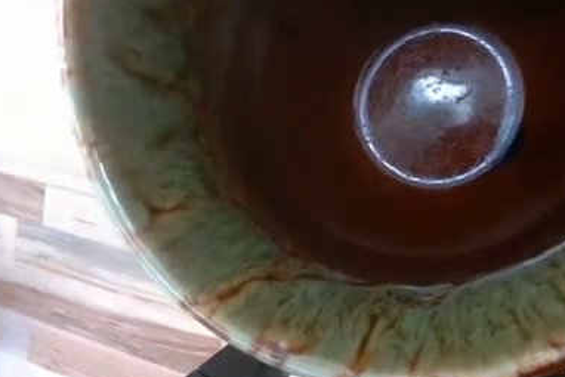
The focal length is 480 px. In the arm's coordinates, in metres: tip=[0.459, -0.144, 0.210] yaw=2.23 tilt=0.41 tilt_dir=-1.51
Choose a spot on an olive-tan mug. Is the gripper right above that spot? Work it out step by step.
Olive-tan mug: pixel (281, 306)
Going straight down, the gripper lands at: (442, 227)
Error right in the image ≈ 0.001 m
Error up in the image ≈ 0.016 m, after correcting for the viewing angle (in raw pixels, the point is below the landing spot)
Image right, in the arm's axes = (cos(yaw), sin(yaw)) = (cos(2.23), sin(2.23)) = (-0.612, 0.790)
Image up, in the arm's axes = (-sin(yaw), cos(yaw)) = (-0.790, -0.612)
Move = error right · image right + error up · image up = 0.001 · (-0.612, 0.790) + 0.016 · (-0.790, -0.612) = (-0.013, -0.009) m
Target = tip + move = (0.459, -0.144) + (-0.013, -0.009) = (0.446, -0.153) m
Distance to move = √((-0.013)² + (-0.009)²) = 0.016 m
Lined up (within 0.02 m)? 0.016 < 0.02, so yes
